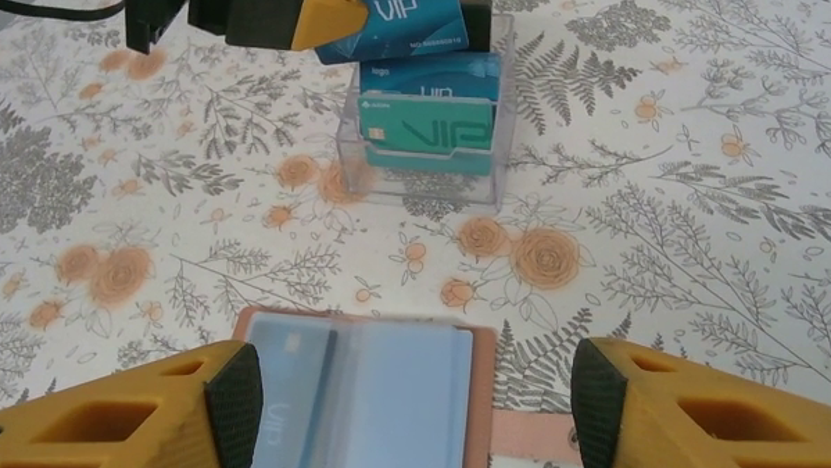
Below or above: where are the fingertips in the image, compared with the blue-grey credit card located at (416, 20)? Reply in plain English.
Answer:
In the image, the fingertips are below the blue-grey credit card located at (416, 20).
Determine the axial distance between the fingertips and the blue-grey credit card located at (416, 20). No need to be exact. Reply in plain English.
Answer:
Still 22 cm.
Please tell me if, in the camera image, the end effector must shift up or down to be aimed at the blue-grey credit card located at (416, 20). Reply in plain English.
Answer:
Up, as the camera sees it.
